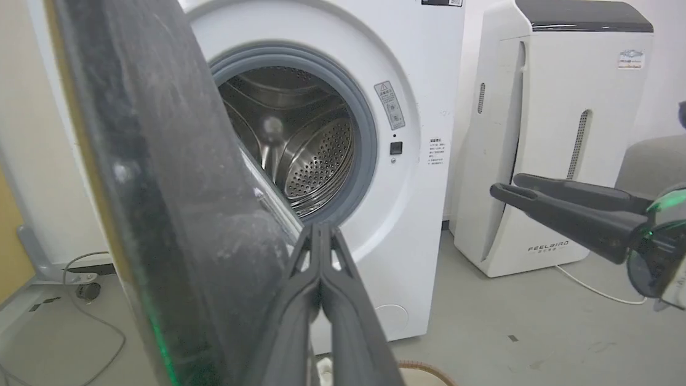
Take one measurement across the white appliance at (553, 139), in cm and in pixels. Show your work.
Physical span ≈ 41.8 cm
Endpoints: (469, 125), (624, 151)
Span in the image = √((624 - 469)² + (151 - 125)²) = 157 px
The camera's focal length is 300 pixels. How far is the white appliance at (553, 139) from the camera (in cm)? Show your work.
Distance from the camera = focal length · physical span / span in the image = 300 · 41.8 / 157 = 79.9 cm
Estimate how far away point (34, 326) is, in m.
0.850
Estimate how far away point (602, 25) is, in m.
0.652
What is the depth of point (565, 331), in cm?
72.8
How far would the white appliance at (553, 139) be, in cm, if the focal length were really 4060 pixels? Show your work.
Distance from the camera = focal length · physical span / span in the image = 4060 · 41.8 / 157 = 1080.9 cm
